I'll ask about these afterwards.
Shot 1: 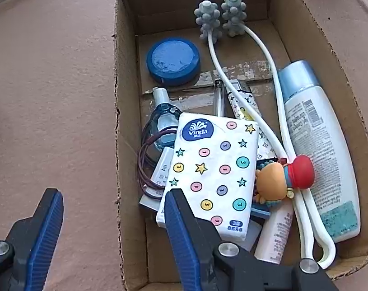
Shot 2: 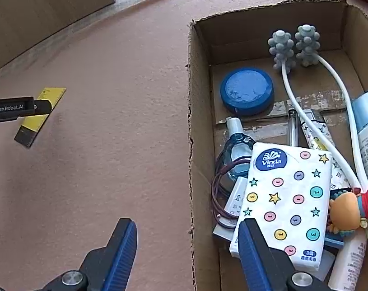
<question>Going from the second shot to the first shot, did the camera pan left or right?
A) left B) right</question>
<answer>B) right</answer>
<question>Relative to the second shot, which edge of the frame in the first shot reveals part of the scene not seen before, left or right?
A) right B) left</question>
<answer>A) right</answer>
